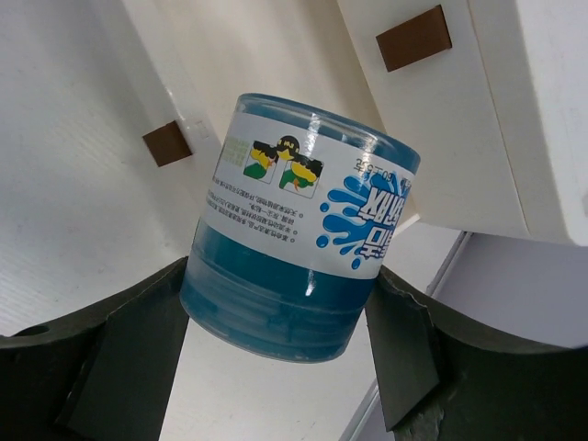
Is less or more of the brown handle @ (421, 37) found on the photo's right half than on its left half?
more
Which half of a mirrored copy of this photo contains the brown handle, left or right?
left
